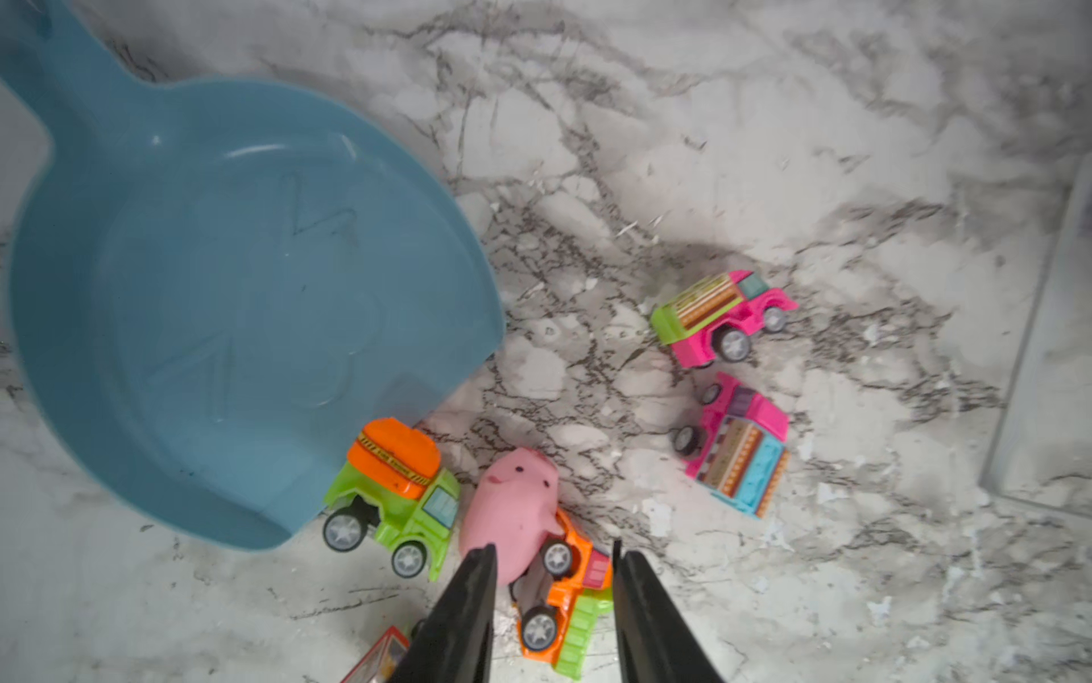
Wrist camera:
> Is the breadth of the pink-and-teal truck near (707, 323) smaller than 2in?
Yes.
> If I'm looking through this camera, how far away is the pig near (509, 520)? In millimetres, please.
~137mm.
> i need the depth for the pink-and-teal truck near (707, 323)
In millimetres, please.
~154mm.
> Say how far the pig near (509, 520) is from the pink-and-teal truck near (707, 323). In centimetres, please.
~10.4cm.
